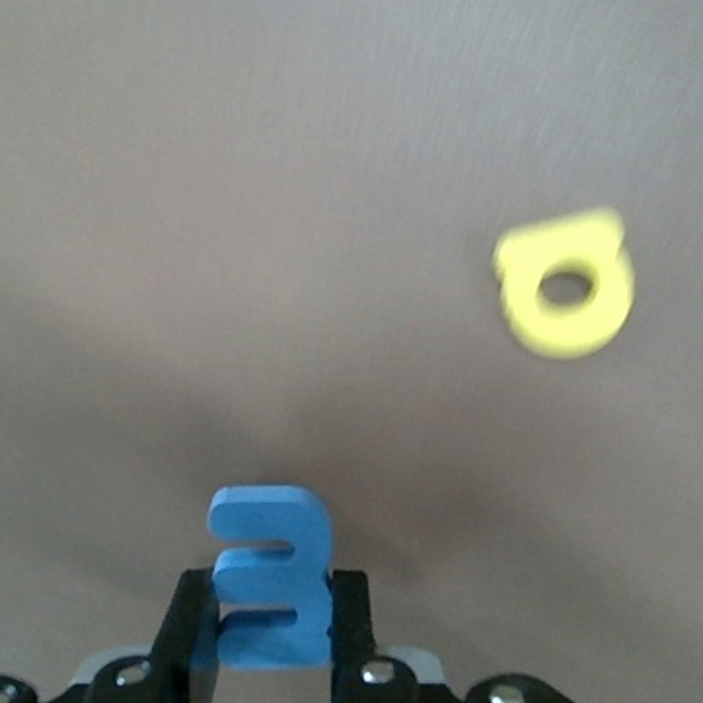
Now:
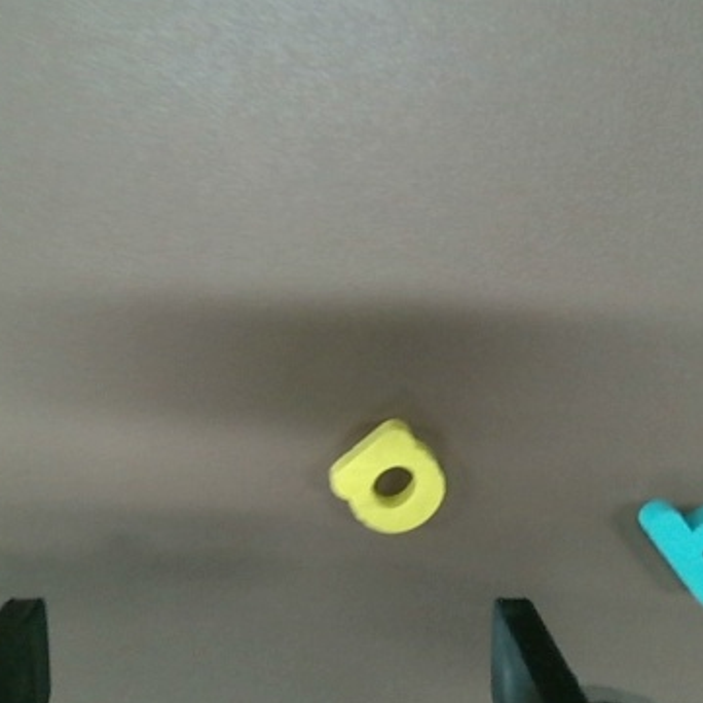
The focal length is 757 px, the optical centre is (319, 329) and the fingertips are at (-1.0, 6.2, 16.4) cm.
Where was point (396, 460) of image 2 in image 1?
[590, 256]
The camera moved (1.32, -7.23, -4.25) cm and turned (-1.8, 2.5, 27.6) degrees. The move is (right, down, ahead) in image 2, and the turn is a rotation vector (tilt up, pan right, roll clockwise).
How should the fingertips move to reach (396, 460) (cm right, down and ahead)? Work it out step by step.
Same point in image 1: (590, 256)
Lens distortion: small
Corrected for the turn = (590, 256) rotated by (1.8, -2.5, -27.6) degrees = (487, 125)
Shift in y = 125 − 460 = -335 px
Pixels from centre = 125 − 329 = -204 px
Depth = (focal length × move down − pixels from centre × move ahead) / shift = (757 × (-7.23) − (-204) × (-4.25)) / (-335) = (-5473.11 − 867) / (-335) = -6340.11 / (-335) = 18.9 cm
Right of the camera = (x − centre x) × depth / focal length = (396 − 319) × 18.9 / 757 = 1.9 cm
Down from the camera = (y − centre y) × depth / focal length = (460 − 329) × 18.9 / 757 = 3.3 cm
From the fingertips = (right, down, depth) − fingertips = (1.9, 3.3, 18.9) − (-1.0, 6.2, 16.4) = (2.9, -2.9, 2.5) cm
If I closed now, would that point be between the fingertips? no
